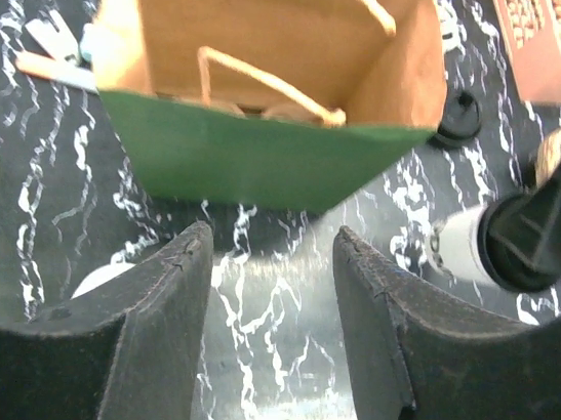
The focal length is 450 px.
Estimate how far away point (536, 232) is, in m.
0.305
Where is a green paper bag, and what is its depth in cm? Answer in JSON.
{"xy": [233, 135], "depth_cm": 30.0}
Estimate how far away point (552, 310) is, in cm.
53.9
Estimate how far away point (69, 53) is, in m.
0.523
